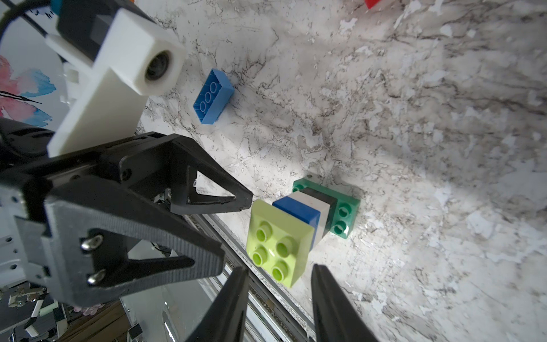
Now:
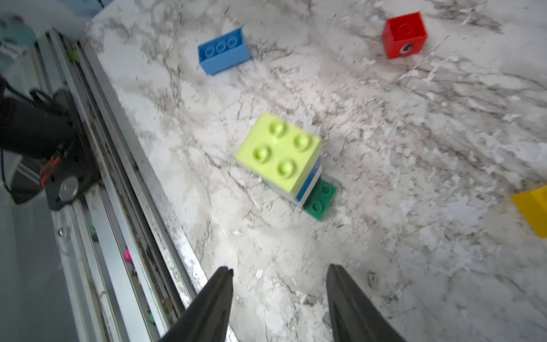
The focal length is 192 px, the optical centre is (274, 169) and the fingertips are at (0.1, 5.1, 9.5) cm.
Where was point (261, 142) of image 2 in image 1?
[257, 244]
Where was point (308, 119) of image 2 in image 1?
[308, 130]
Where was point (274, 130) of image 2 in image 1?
[262, 235]
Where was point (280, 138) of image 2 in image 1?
[267, 241]
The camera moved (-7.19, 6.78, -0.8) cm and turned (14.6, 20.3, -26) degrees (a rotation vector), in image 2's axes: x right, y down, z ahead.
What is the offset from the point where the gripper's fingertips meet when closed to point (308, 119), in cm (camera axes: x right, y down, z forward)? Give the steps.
Match in image 1: (308, 130)
Lens distortion: small
Without the rotation = (308, 130) rotated by (-14.6, -20.3, 26) degrees = (244, 182)
Parallax in x = 244 - 308 = -64 px
Pixels from centre = 244 - 274 = -30 px
Depth = (focal length * move right - pixels from centre * move ahead) / parallax = (192 * (-7.19) - (-30) * (-0.8)) / (-64) = (-1380.48 - 24) / (-64) = -1404.48 / (-64) = 21.9 cm
Right of the camera: about 3.9 cm
Down from the camera: about -5.4 cm
From the fingertips = (right, down, depth) - fingertips = (3.9, -5.4, 21.9) - (0.1, 5.1, 9.5) = (3.8, -10.5, 12.4) cm
Between the fingers? no
